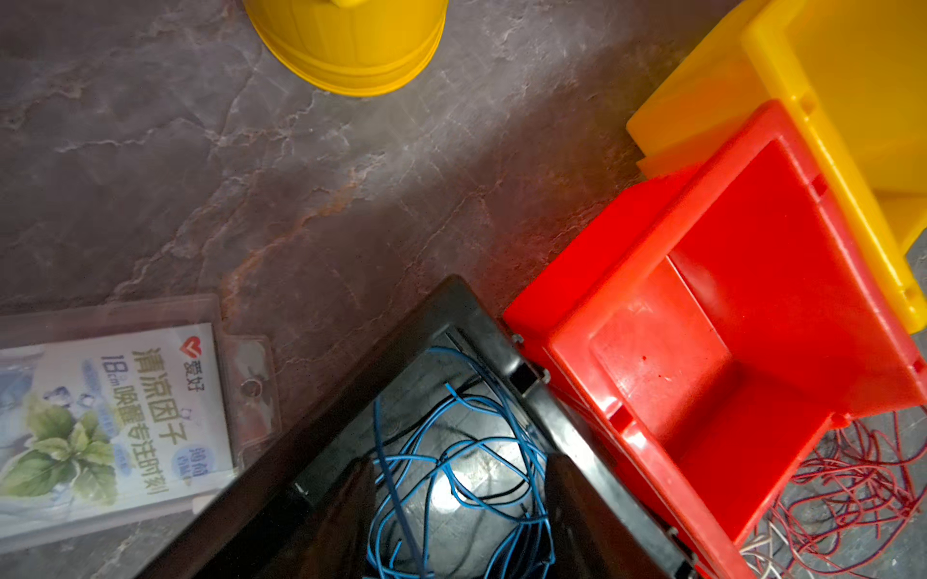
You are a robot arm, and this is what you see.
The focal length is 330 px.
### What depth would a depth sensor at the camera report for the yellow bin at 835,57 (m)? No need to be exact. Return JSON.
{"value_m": 0.18}

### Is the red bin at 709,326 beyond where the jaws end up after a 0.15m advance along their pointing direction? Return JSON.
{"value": false}

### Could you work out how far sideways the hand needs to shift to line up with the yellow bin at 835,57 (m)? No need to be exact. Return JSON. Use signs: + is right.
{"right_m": 0.20}

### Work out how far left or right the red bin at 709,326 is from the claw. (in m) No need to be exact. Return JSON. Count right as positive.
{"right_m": 0.16}

